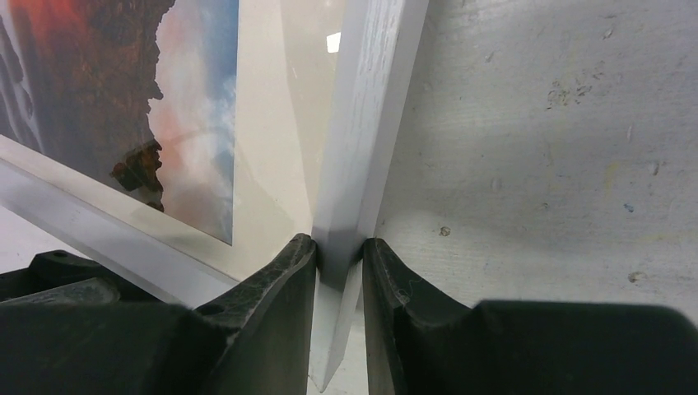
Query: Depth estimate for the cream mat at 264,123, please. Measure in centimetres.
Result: 17.9 centimetres
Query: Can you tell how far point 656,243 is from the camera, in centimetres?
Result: 13.6 centimetres
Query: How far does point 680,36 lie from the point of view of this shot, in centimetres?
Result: 11.2 centimetres
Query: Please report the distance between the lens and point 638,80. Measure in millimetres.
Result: 120 millimetres
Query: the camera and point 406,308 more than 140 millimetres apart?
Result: No
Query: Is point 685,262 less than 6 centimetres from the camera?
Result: No
